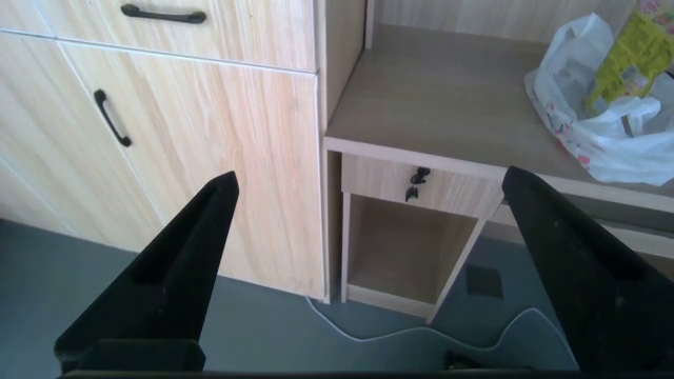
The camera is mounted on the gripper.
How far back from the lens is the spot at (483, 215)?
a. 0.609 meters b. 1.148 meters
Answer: a
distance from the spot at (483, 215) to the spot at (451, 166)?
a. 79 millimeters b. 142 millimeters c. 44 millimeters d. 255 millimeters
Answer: b
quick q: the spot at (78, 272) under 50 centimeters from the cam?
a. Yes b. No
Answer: b
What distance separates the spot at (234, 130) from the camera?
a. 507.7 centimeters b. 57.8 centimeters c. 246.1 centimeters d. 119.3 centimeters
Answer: b
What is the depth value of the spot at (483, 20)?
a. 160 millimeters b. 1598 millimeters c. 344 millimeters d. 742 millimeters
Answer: d
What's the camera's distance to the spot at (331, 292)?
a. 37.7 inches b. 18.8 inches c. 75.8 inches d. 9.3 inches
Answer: a
